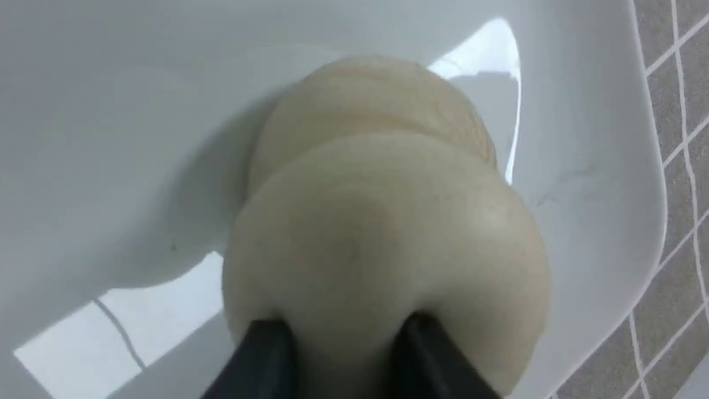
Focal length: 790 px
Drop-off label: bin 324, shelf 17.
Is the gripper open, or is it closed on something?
The gripper appears to be closed on a pale, rounded object.
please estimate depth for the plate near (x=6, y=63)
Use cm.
11.0 centimeters
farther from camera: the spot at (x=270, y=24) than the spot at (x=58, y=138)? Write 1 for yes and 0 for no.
1
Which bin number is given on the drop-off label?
The label gives bin 324.
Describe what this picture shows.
Dark gripper fingertips are at a pale, rounded, bun-like object over a glossy white dish, with a grey surface crossed by white lines beside it.
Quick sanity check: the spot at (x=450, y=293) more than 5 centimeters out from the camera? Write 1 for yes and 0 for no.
1
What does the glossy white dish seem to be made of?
Smooth ceramic or plastic
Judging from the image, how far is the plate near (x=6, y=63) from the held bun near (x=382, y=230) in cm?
5.9 centimeters
